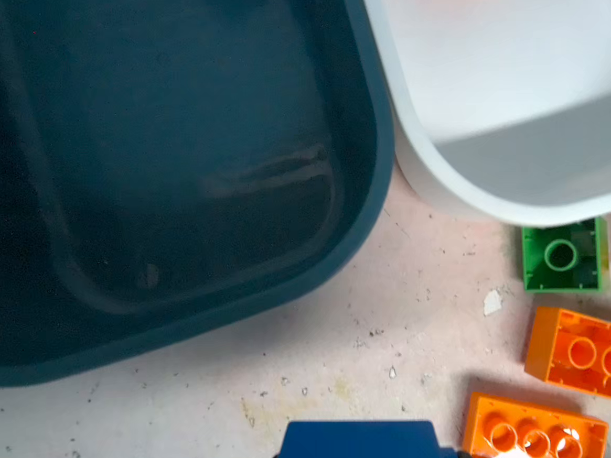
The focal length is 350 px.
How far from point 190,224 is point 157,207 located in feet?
0.055

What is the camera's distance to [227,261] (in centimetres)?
17.4

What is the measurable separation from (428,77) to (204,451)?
7.87 inches

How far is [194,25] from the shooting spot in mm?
191

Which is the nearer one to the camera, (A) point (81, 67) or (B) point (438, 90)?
(B) point (438, 90)

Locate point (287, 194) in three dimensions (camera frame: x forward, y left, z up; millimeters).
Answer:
(175, 7, 14)

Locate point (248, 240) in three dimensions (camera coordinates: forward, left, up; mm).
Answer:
(174, 25, -6)

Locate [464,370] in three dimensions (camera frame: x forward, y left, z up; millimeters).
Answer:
(160, -79, -66)

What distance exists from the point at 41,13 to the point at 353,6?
161 mm

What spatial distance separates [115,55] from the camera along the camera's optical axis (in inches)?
7.61

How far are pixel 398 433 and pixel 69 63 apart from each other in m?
0.209

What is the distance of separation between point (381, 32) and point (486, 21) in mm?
100

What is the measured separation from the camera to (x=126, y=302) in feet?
0.582

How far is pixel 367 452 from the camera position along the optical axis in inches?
2.92

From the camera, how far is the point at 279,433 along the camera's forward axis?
16.7 cm

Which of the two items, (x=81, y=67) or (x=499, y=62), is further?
(x=81, y=67)

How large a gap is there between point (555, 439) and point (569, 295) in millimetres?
66

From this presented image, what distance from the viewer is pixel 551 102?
16.6cm

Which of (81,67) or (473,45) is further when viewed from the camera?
(81,67)

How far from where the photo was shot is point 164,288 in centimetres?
17.6

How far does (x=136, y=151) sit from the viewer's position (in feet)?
0.612
